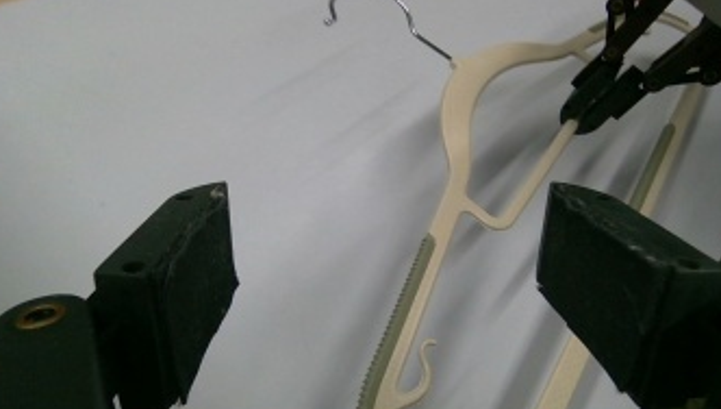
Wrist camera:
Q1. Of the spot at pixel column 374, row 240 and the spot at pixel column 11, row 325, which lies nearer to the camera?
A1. Should be the spot at pixel column 11, row 325.

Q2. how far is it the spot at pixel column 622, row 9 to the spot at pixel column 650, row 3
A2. Roughly 13 mm in a straight line.

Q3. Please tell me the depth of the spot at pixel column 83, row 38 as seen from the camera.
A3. 352 mm.

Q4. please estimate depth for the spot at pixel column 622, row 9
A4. 225 mm.

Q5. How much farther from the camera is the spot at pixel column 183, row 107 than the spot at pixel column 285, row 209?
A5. The spot at pixel column 183, row 107 is farther by 45 mm.

